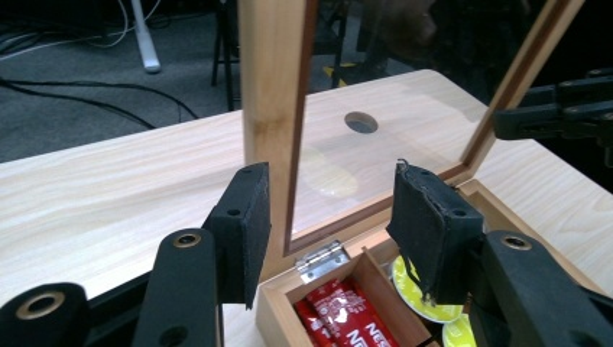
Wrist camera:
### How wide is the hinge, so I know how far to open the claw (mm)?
17

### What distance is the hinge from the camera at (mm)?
218

